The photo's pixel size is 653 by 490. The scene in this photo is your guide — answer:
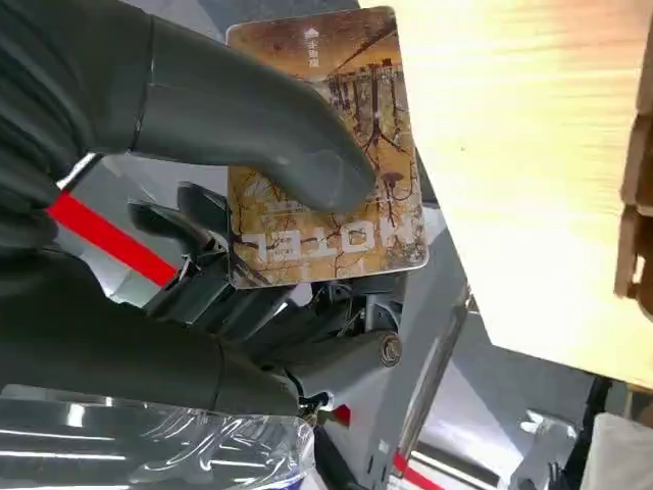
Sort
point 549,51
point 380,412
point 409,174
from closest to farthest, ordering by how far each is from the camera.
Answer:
point 409,174 → point 549,51 → point 380,412

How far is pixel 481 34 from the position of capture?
217mm

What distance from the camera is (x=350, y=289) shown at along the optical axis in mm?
139

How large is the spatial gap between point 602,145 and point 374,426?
3.937 ft

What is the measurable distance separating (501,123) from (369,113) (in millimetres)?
169

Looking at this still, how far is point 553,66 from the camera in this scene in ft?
0.69

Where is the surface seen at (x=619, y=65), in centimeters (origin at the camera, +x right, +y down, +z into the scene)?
(13.8, -8.4, 19.6)

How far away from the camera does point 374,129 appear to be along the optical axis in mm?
118

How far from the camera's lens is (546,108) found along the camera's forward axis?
0.23 metres

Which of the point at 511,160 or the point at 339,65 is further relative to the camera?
the point at 511,160

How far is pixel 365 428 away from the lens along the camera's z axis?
4.211ft

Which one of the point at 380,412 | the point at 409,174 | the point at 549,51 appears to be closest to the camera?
the point at 409,174

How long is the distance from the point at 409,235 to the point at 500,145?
0.606ft

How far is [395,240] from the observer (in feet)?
0.39

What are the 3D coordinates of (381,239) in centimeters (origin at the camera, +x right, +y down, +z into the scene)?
(1.5, -0.2, 11.8)

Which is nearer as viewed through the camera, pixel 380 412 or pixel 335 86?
pixel 335 86

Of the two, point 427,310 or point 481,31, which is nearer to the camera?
point 481,31

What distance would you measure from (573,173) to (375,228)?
0.660 ft

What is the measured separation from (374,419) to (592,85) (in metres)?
1.23

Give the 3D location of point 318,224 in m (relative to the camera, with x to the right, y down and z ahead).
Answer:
(-0.002, -0.006, 0.120)

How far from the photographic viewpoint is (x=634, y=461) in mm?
595

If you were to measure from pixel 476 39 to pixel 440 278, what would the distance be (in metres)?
1.35

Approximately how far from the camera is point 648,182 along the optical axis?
0.372ft
